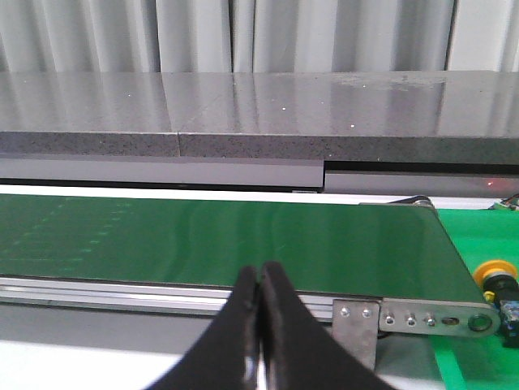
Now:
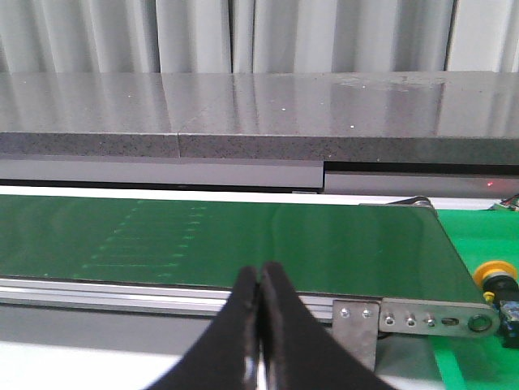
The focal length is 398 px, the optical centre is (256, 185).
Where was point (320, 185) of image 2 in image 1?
[320, 184]
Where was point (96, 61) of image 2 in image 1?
[97, 60]
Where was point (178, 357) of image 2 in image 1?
[178, 356]
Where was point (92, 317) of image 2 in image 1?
[91, 316]
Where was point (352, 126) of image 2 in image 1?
[352, 125]
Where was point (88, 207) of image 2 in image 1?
[88, 206]
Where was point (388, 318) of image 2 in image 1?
[388, 318]
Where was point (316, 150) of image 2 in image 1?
[316, 149]
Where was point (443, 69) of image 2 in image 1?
[444, 69]
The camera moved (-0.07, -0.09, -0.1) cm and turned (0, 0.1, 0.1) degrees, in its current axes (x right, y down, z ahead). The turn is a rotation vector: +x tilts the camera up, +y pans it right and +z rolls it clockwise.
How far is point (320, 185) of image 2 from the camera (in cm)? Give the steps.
In image 1: (320, 184)
Lens distortion: small
Without the rotation = (320, 184) rotated by (0, -0.1, -0.1) degrees = (319, 184)
Shift in x = 319 - 320 = -1 px, too small to triangulate
Estimated depth ~ 63.1 cm
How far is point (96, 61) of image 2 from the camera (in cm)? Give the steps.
In image 1: (97, 60)
Lens distortion: small
Without the rotation = (97, 60) rotated by (0, -0.1, -0.1) degrees = (96, 60)
Shift in y = 60 - 61 = -1 px, too small to triangulate
Estimated depth ~ 129.0 cm
